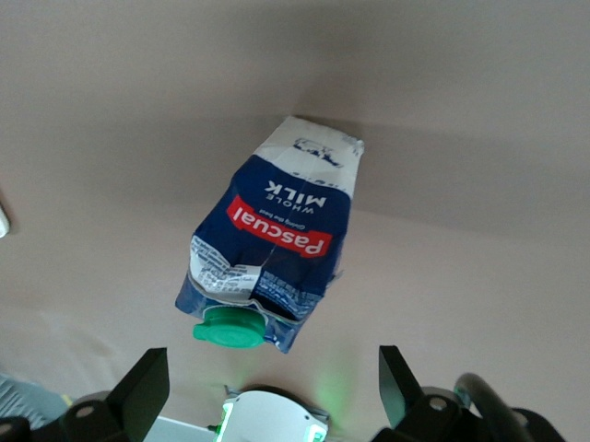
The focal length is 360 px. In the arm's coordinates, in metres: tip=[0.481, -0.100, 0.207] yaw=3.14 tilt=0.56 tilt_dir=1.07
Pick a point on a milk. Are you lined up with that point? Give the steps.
Milk: at (273, 247)
Where the gripper would land: (282, 331)
Error right in the picture ≈ -0.010 m
Error up in the picture ≈ 0.035 m
Picture right, in the arm's axes = (cos(yaw), sin(yaw)) = (cos(3.14), sin(3.14)) = (-1.000, 0.002)
Picture up, in the arm's axes = (-sin(yaw), cos(yaw)) = (-0.002, -1.000)
Move = error right × picture right + error up × picture up = -0.010 × (-1.000, 0.002) + 0.035 × (-0.002, -1.000) = (0.010, -0.035) m
New position = tip + move = (0.481, -0.100) + (0.010, -0.035) = (0.491, -0.135) m
Distance to move = √(0.010² + (-0.035)²) = 0.036 m
Lined up (within 0.02 m)? 0.036 ≥ 0.02, so no
